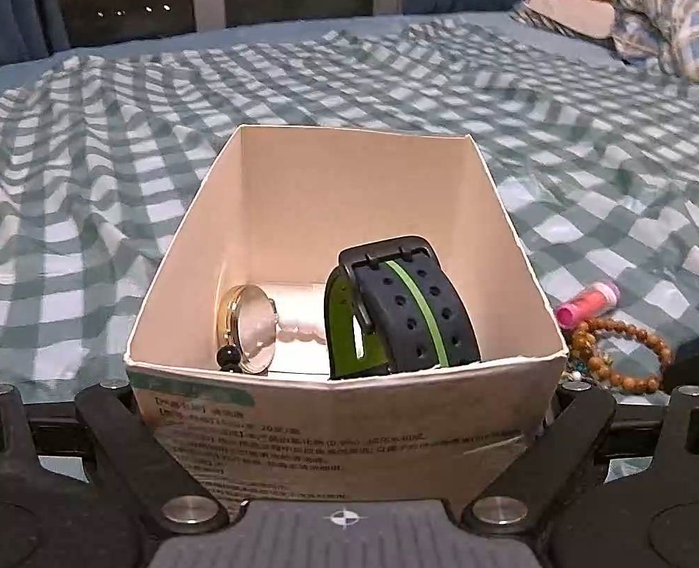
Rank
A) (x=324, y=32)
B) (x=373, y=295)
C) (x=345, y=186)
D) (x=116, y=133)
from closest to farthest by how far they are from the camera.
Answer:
1. (x=373, y=295)
2. (x=345, y=186)
3. (x=116, y=133)
4. (x=324, y=32)

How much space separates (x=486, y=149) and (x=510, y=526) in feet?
1.795

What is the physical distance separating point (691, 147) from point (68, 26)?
4.946 ft

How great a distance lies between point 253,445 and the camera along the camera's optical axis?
97mm

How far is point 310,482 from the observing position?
103 mm

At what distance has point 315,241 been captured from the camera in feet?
0.655

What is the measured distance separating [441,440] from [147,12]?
1580mm

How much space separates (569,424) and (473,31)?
1404 millimetres

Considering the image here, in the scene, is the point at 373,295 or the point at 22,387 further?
the point at 22,387

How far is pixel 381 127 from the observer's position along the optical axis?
0.622 meters

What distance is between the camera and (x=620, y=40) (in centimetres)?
111.2

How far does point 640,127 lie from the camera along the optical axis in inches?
25.82

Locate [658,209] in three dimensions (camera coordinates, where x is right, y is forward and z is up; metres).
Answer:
(0.283, 0.418, 0.062)

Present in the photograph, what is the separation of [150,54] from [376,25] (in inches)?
23.84

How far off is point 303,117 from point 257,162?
48.1cm

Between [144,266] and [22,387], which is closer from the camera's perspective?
[22,387]

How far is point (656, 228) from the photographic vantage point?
0.386 meters

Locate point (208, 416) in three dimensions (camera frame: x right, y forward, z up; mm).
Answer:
(-26, 93, -25)

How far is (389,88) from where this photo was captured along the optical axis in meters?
0.778

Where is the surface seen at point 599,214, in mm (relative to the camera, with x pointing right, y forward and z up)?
(220, 423, 58)

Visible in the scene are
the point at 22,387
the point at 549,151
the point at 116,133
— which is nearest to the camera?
the point at 22,387

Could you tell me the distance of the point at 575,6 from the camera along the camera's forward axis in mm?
1418

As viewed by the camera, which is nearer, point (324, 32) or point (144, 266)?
point (144, 266)
